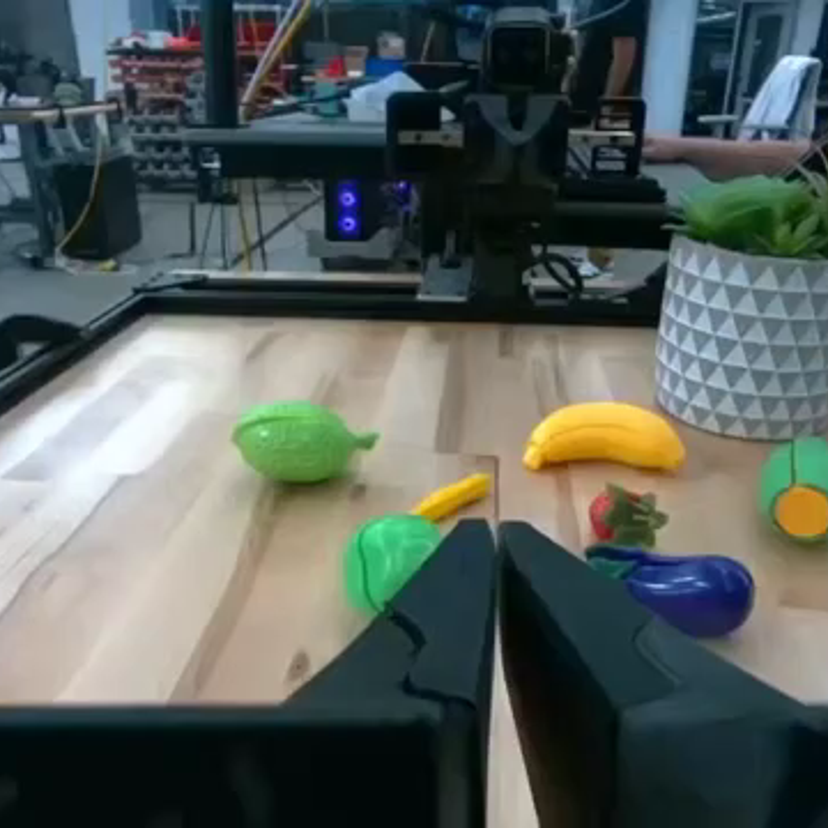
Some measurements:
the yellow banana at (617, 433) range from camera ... 46.6 centimeters
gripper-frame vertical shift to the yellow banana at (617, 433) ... 11.1 centimeters down
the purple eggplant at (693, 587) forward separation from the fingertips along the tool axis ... 18.7 centimeters
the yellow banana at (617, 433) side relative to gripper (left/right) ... Right
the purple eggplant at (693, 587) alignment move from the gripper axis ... 10.6 centimeters right and 12.5 centimeters down
